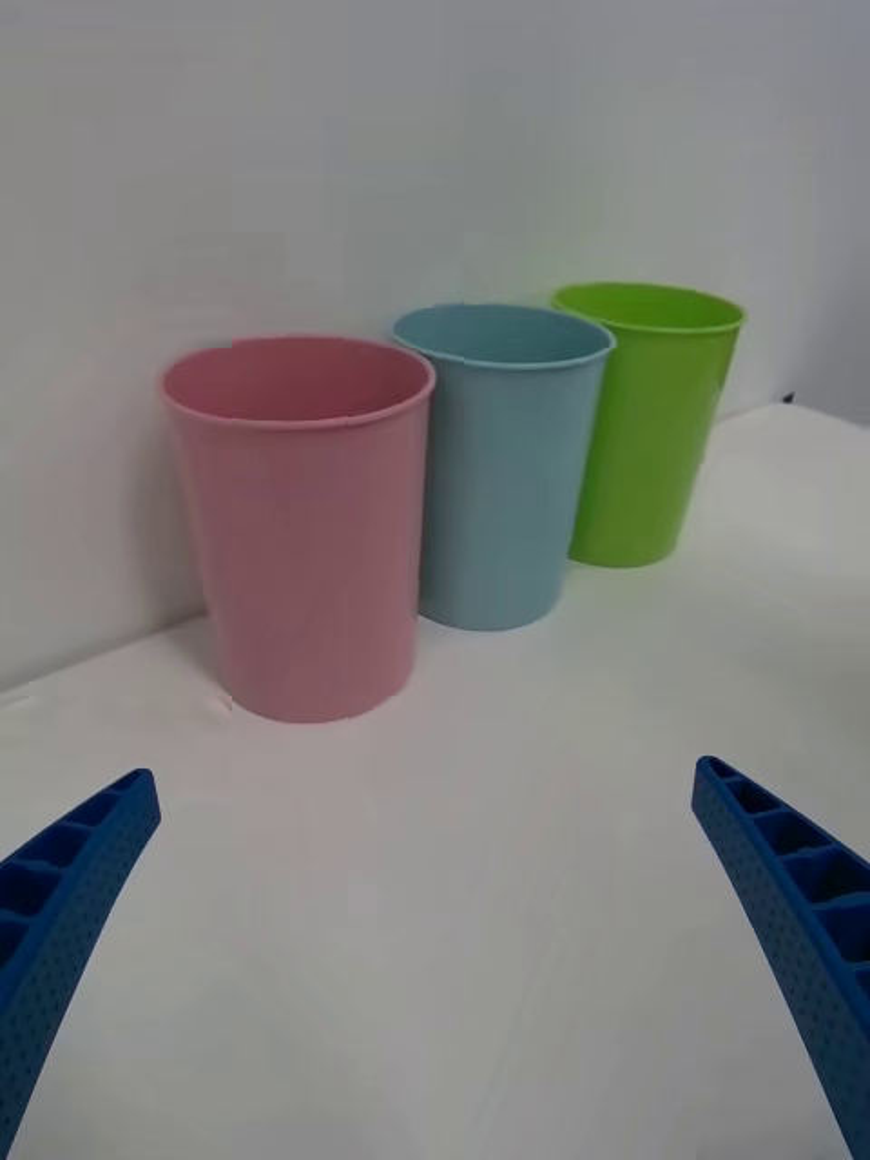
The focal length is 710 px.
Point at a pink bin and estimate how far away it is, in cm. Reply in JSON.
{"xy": [303, 493], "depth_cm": 38.8}
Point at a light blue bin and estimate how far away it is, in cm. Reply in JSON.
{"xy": [512, 417], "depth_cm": 47.6}
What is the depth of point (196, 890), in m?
0.391
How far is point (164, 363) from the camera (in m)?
0.470
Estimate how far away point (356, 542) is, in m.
0.421
